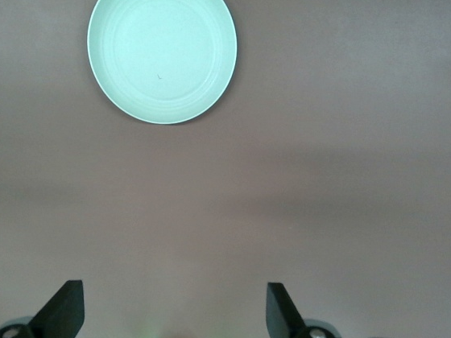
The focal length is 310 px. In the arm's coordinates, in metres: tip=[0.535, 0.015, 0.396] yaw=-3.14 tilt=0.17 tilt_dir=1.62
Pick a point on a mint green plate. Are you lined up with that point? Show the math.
Mint green plate: at (163, 43)
Where the gripper would land: (188, 145)
Error right in the image ≈ -0.037 m
Error up in the image ≈ 0.165 m
Image right, in the arm's axes = (cos(yaw), sin(yaw)) = (cos(-3.14), sin(-3.14)) = (-1.000, -0.002)
Image up, in the arm's axes = (-sin(yaw), cos(yaw)) = (0.002, -1.000)
Move = error right * image right + error up * image up = -0.037 * (-1.000, -0.002) + 0.165 * (0.002, -1.000) = (0.037, -0.165) m
New position = tip + move = (0.535, 0.015) + (0.037, -0.165) = (0.572, -0.150) m
Distance to move = sqrt(0.037^2 + (-0.165)^2) = 0.169 m
Lined up (within 0.02 m)? 0.169 >= 0.02, so no
